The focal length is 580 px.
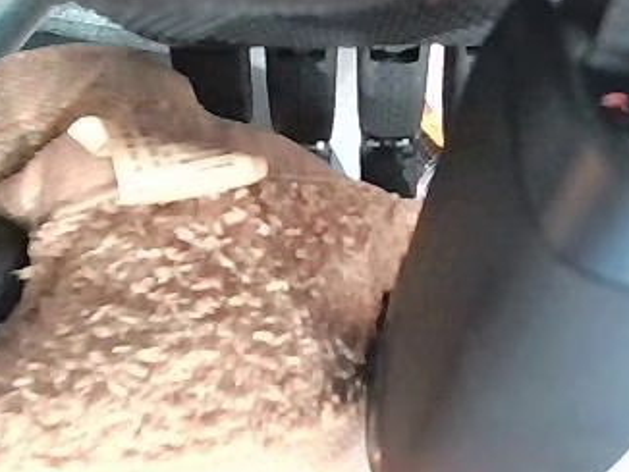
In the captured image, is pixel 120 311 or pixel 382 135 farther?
pixel 382 135

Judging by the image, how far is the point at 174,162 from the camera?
0.096 m

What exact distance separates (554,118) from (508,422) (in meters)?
0.043

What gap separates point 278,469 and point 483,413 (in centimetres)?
3.5

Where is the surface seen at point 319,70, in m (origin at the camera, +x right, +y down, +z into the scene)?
(0.001, -0.042, 0.146)

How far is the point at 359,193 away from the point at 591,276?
2.27 inches

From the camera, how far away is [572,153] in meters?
0.052

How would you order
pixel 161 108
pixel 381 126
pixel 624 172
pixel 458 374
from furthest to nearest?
pixel 381 126 > pixel 161 108 > pixel 458 374 > pixel 624 172

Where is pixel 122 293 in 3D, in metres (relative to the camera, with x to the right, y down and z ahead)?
(-0.030, 0.009, 0.094)

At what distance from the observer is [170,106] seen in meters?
0.105

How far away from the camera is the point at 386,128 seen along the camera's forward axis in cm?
15.1

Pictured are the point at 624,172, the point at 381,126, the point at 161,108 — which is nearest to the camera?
the point at 624,172

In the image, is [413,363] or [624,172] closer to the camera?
[624,172]

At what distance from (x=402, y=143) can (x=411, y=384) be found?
8.3 cm

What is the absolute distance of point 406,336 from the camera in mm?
85

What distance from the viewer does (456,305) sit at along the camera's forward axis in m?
0.071

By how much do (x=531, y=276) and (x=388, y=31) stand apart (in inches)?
1.70

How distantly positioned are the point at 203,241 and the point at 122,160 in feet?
0.061

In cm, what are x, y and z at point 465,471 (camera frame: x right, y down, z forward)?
(2.3, 3.5, 8.9)

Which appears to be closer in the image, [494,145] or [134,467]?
[494,145]

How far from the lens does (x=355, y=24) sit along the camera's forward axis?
0.081 metres

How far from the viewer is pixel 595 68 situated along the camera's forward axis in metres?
0.054

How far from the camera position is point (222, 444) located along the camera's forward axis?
0.091 metres
